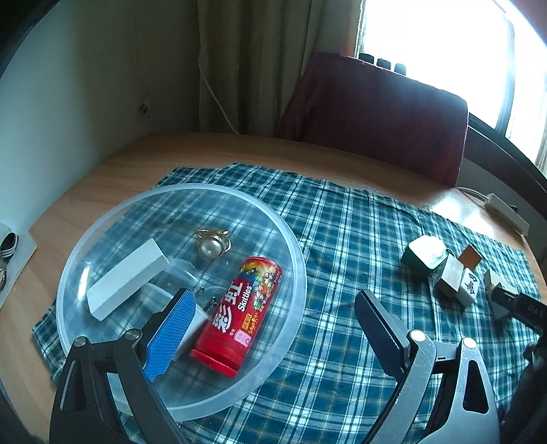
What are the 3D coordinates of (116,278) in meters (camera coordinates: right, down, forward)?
(-0.135, 0.040, 0.141)

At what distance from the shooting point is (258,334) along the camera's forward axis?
0.467ft

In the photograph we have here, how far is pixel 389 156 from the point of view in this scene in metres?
0.431

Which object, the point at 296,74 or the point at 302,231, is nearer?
the point at 302,231

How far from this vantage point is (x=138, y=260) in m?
0.153

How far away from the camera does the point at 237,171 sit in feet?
1.009

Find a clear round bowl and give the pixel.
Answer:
[293, 239]

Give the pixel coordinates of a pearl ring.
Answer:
[212,244]

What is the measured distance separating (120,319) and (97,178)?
1.136 ft

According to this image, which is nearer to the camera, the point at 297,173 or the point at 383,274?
the point at 383,274

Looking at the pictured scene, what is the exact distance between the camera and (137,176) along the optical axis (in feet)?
1.022

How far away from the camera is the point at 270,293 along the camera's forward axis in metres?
0.143

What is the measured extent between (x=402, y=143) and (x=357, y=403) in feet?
1.674

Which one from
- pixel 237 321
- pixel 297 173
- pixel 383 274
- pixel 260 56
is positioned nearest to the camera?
pixel 237 321

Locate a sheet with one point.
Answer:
[22, 256]

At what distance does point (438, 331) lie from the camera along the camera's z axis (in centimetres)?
13.5

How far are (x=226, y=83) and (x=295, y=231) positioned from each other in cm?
57.7

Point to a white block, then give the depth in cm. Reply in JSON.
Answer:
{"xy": [126, 278], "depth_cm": 14.0}

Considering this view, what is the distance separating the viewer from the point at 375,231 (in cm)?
23.1

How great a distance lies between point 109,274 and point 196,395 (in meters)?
0.128

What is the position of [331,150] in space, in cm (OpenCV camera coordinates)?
(12.6, -17.5, 41.8)
